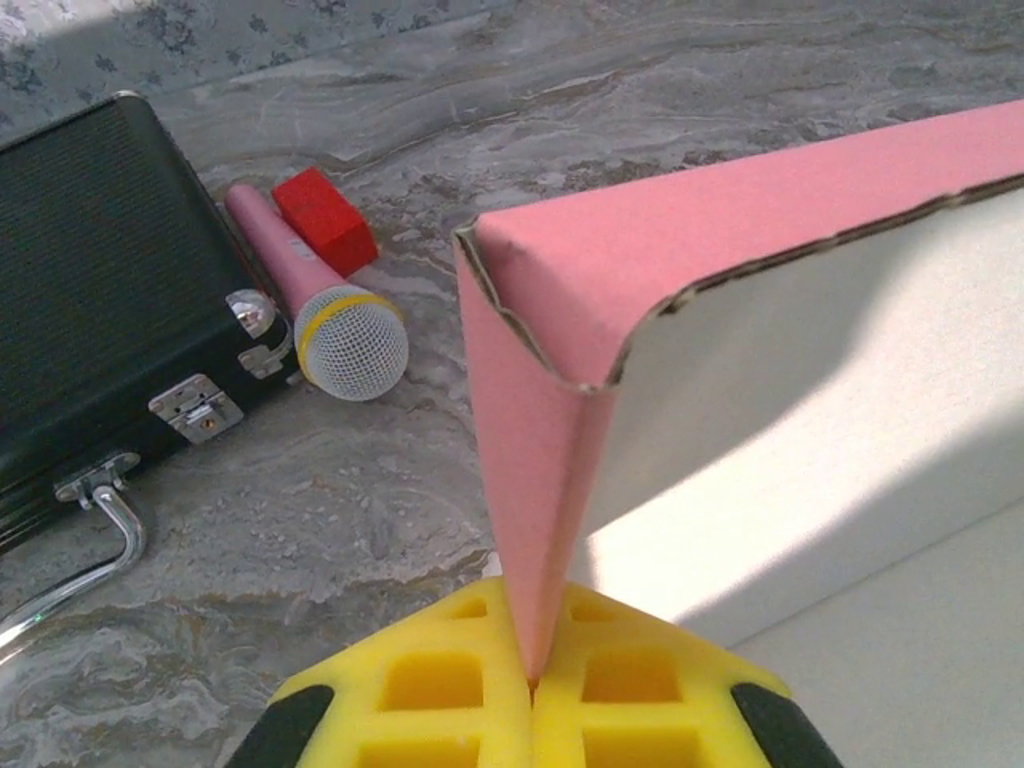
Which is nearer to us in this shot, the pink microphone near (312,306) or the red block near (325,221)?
pink microphone

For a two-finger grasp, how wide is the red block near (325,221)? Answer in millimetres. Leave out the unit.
32

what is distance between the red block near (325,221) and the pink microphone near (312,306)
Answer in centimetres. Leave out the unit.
7.5

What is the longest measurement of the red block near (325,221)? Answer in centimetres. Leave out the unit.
6.8

